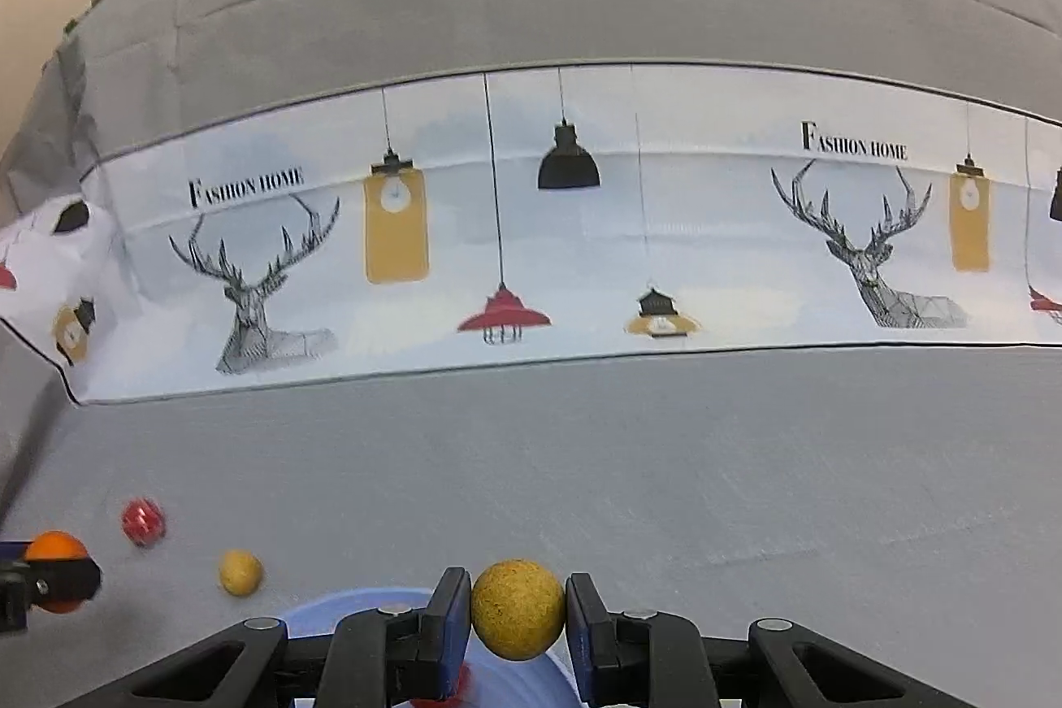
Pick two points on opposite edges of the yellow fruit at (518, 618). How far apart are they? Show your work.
True size ~ 2.2 cm
Edges: (518, 559), (518, 660)
Apparent size = 660 - 559 = 101 px
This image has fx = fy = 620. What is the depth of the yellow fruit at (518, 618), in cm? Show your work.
Distance = focal length * true size / apparent size = 620 * 2.2 / 101 = 13.5 cm
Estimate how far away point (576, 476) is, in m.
0.38
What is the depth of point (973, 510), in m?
0.31
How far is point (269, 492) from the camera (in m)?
0.40
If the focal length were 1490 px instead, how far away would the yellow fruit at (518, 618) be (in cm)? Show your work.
Distance = focal length * true size / apparent size = 1490 * 2.2 / 101 = 32.5 cm
